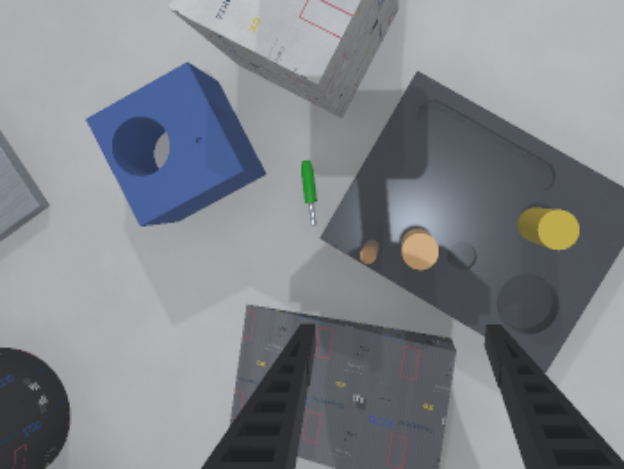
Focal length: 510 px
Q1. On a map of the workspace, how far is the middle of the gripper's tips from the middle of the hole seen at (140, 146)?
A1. 19 centimetres

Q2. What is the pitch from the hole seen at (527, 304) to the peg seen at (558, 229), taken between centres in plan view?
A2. 5 centimetres

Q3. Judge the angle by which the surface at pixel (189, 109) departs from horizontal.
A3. 0 degrees

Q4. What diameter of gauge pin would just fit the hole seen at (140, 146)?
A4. 4 centimetres

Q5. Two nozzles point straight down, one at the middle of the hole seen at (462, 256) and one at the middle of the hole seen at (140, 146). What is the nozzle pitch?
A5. 23 centimetres

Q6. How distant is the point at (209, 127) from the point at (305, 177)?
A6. 8 centimetres

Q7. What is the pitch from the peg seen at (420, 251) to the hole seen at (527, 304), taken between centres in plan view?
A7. 9 centimetres

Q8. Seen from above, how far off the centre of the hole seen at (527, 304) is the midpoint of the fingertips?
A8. 9 centimetres

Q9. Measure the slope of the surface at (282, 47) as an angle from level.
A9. 0 degrees

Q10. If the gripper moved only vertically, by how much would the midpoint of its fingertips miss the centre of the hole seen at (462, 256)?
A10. 4 centimetres

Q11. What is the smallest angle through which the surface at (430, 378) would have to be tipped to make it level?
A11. 12 degrees

